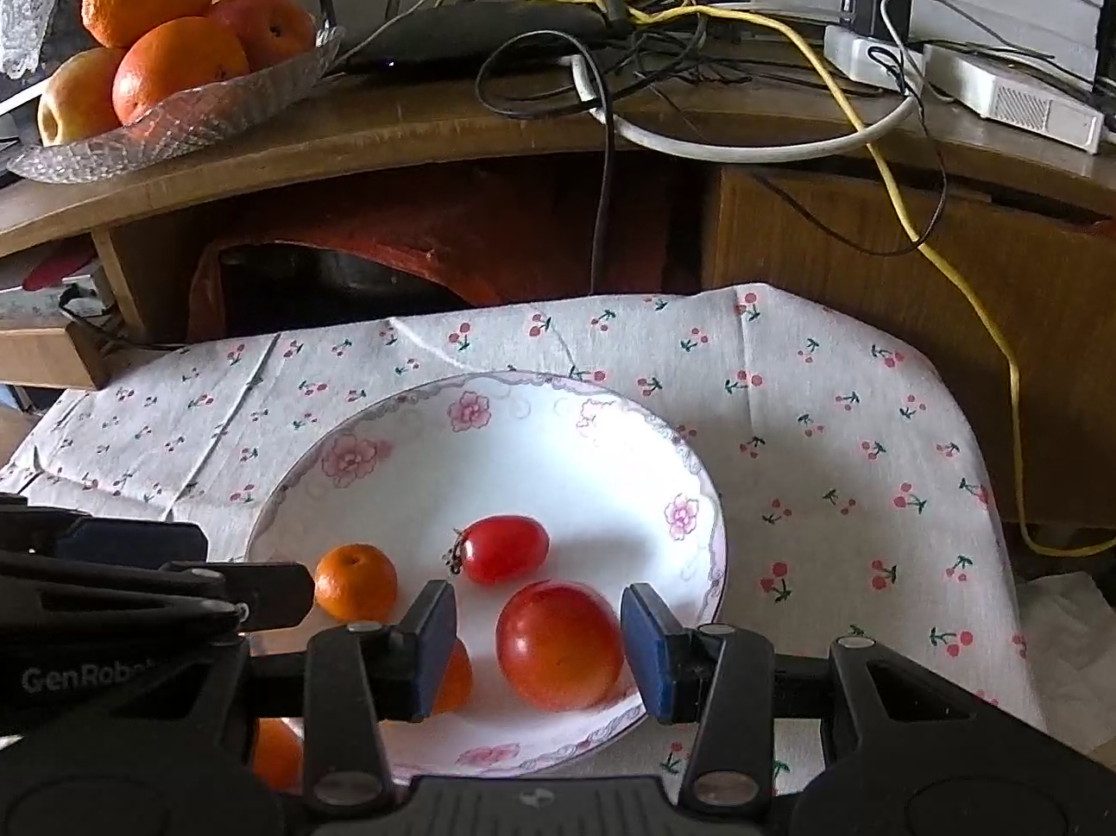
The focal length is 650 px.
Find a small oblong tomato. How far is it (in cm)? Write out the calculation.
Location: (503, 549)
Opposite edges: (452, 551), (548, 551)
Apparent span = 548 - 452 = 96 px
True span ≈ 3.6 cm
Depth = focal length × true span / apparent span = 650 × 3.6 / 96 = 24.4 cm
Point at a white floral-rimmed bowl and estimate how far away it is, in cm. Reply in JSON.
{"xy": [359, 454], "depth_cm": 28.2}
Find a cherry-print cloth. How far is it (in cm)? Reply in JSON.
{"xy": [834, 411], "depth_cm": 29.0}
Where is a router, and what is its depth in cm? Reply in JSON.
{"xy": [480, 35], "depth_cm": 36.7}
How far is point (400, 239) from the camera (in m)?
0.392
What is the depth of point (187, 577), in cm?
12.6
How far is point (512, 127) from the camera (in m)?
0.289
